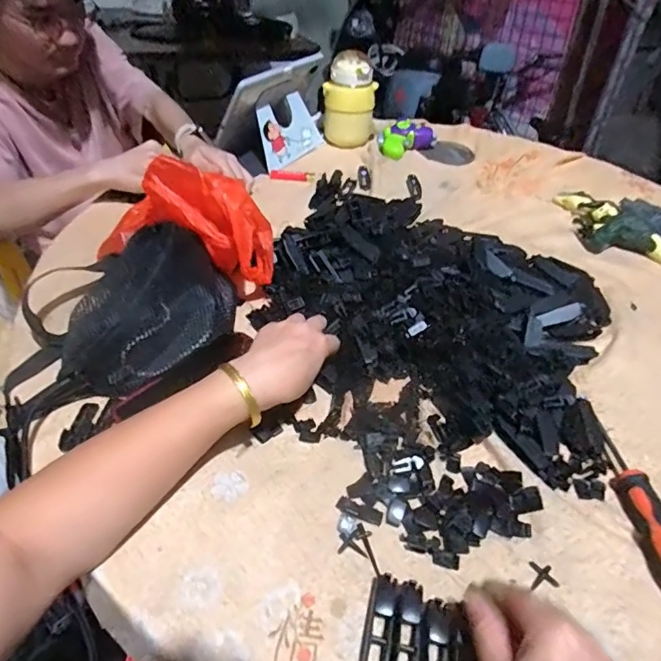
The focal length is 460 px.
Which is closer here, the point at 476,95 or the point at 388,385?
the point at 388,385

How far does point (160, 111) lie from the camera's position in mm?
889

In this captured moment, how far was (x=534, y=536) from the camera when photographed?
0.383 m

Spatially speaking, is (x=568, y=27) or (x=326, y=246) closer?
(x=326, y=246)

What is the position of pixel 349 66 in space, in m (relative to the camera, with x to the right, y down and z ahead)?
(0.035, -0.489, 0.863)

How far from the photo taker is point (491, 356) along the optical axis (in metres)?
0.475

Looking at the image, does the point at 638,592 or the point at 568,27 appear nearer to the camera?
the point at 638,592

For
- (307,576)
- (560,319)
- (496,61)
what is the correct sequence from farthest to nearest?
(496,61)
(560,319)
(307,576)

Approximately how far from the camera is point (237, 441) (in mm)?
429

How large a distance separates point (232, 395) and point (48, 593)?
174mm

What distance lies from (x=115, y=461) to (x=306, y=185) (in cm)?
59.5

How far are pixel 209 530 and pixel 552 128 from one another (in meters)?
2.429

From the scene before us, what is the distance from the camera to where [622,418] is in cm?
48.0

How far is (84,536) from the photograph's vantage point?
321 millimetres

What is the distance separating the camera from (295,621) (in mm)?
331

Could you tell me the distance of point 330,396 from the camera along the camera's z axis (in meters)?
0.475

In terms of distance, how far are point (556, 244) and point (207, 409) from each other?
1.956ft

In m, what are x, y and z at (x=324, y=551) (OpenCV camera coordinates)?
(-0.005, 0.174, 0.366)

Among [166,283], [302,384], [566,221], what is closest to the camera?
[302,384]

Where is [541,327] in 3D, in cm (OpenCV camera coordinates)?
(24.8, -0.4, 54.6)

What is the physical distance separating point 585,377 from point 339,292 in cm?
29.4

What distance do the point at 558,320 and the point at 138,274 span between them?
47.4 cm

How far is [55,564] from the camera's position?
0.307 meters
